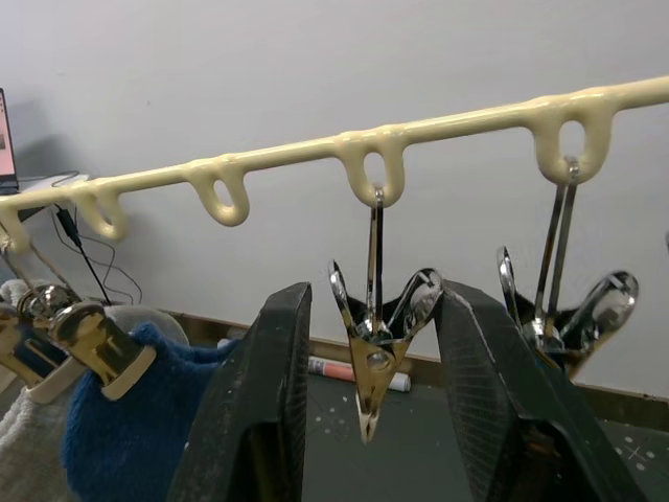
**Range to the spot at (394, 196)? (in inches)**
4.5 in.

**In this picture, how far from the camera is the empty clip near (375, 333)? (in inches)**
4.3 in.

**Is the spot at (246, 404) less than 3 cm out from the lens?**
No.

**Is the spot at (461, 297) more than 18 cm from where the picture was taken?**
No.

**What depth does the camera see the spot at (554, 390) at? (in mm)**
64 mm.

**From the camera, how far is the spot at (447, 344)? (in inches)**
3.7 in.

